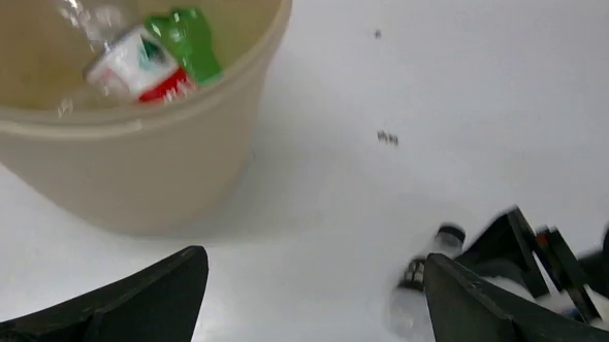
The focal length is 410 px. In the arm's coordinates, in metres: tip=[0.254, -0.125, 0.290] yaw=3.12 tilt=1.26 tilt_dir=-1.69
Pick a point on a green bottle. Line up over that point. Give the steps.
Green bottle: pixel (182, 31)
Spot straight below the gripper: (247, 326)
Error right in the image ≈ -0.087 m
Error up in the image ≈ 0.245 m
Image right, in the arm's axes = (cos(yaw), sin(yaw)) = (cos(3.12), sin(3.12)) = (-1.000, 0.022)
Image up, in the arm's axes = (-sin(yaw), cos(yaw)) = (-0.022, -1.000)
Move = error right × image right + error up × image up = -0.087 × (-1.000, 0.022) + 0.245 × (-0.022, -1.000) = (0.082, -0.247) m
New position = tip + move = (0.254, -0.125) + (0.082, -0.247) = (0.336, -0.372) m
Length of the move = √(0.082² + (-0.247)²) = 0.260 m
Lined up to begin with (within 0.02 m)? 0.260 ≥ 0.02, so no
